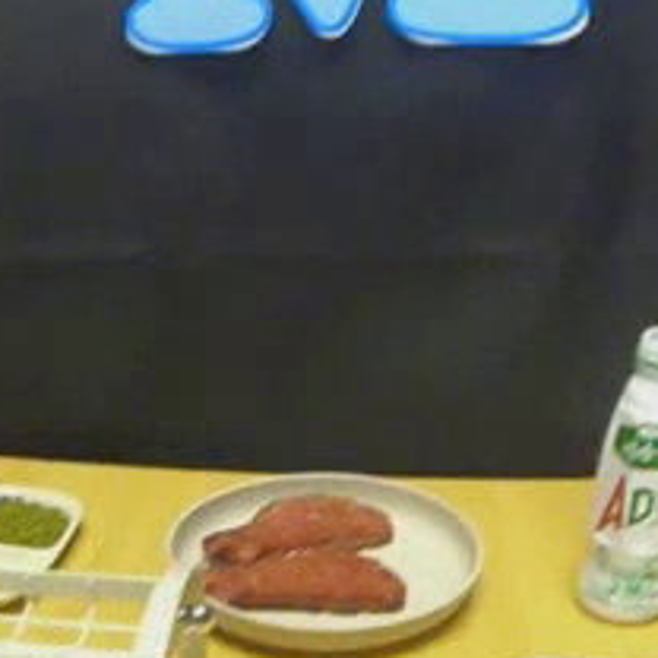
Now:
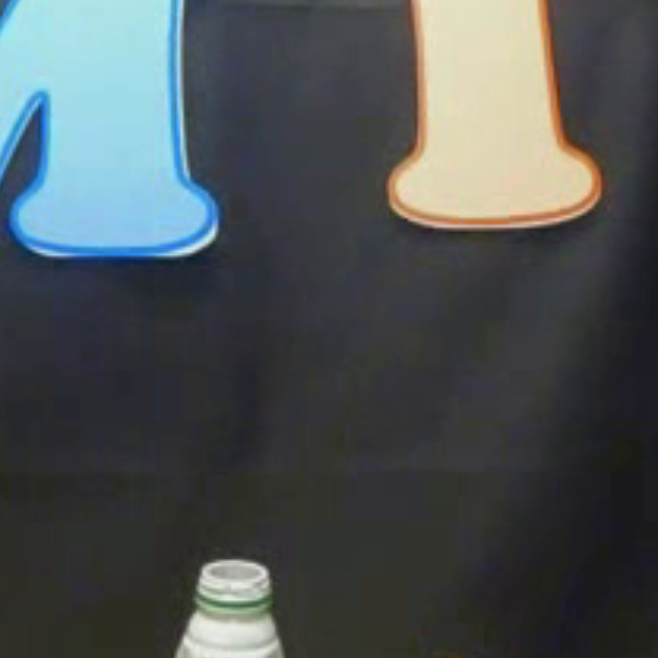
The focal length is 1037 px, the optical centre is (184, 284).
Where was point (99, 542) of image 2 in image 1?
[480, 324]
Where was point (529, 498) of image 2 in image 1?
out of view
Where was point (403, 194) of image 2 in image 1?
out of view
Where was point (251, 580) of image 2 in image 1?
out of view
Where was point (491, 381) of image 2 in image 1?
out of view
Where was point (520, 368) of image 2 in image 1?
out of view
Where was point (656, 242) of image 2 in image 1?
out of view
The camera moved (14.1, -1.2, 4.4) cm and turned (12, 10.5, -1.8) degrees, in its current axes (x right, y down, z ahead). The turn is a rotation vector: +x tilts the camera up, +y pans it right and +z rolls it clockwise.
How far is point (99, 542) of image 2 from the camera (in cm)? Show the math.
In image 1: (480, 324)
Lens distortion: too large to triangulate
Estimated depth ≈ 72.9 cm
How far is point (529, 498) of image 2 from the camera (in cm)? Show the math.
In image 1: out of view, so can't triangulate
Estimated depth ≈ 72.9 cm
